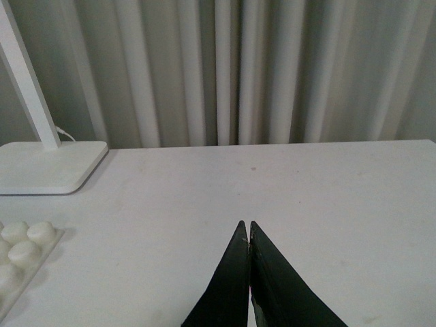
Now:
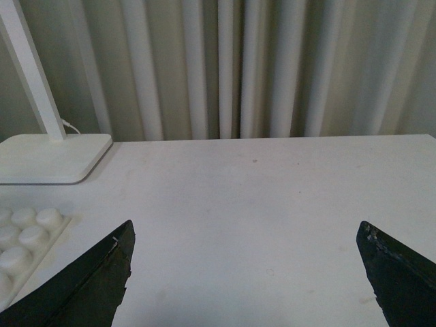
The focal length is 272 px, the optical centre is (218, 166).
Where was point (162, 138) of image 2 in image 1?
[159, 144]
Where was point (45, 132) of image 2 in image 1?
[39, 140]
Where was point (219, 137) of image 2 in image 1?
[216, 143]
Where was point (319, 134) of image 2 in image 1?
[319, 139]
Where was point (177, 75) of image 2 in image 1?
[174, 81]
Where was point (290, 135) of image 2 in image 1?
[289, 140]
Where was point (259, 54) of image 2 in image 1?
[257, 58]
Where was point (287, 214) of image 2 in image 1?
[287, 225]
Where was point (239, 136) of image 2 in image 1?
[237, 142]
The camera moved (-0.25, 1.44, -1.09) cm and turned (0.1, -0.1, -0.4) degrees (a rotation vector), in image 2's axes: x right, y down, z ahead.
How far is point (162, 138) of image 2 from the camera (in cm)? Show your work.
In image 1: (159, 144)
Lens distortion: small
Without the rotation = (159, 144) rotated by (-0.1, 0.1, 0.4) degrees = (160, 144)
Parallax in y = 144 − 138 = 6 px, too small to triangulate
Depth by eye ≈ 60.6 cm
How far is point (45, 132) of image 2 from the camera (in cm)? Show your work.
In image 1: (39, 140)
Lens distortion: small
Without the rotation = (39, 140) rotated by (-0.1, 0.1, 0.4) degrees = (40, 139)
Parallax in y = 139 − 132 = 7 px, too small to triangulate
Depth by eye ≈ 56.9 cm
